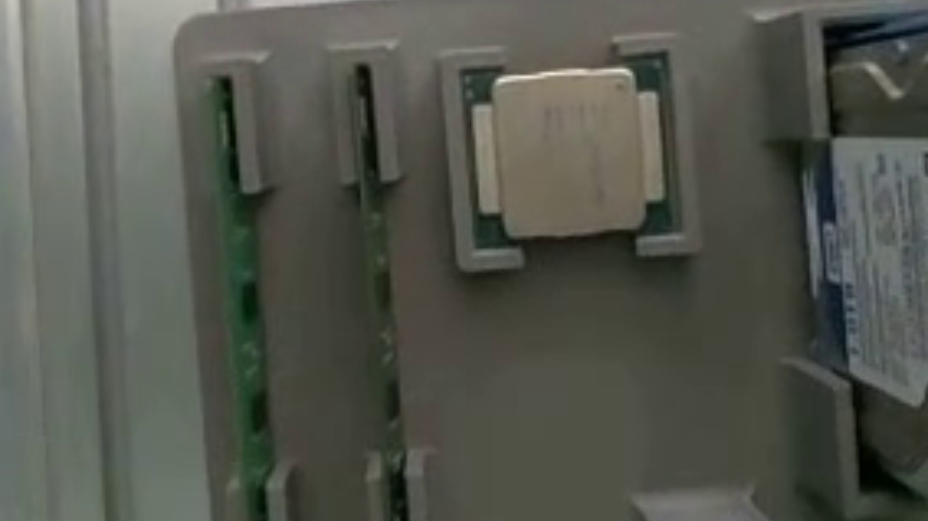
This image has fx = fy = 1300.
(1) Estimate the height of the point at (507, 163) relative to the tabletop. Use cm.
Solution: 2.2
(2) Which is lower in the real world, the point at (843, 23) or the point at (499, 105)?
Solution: point at (499, 105)
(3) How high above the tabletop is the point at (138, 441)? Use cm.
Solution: 0.0
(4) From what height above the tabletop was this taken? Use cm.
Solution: 36.2
